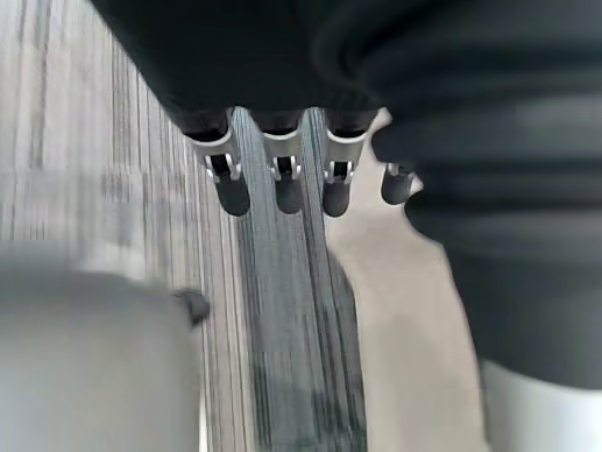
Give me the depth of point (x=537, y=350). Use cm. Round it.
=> It's 7 centimetres away.
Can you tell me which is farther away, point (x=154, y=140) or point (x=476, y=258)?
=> Point (x=154, y=140), it's more distant.
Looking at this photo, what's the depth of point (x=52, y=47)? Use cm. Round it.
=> About 60 centimetres.
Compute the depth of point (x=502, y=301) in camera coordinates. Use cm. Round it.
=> The depth is 7 centimetres.
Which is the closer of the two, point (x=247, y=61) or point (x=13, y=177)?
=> It looks like point (x=247, y=61) is nearer.
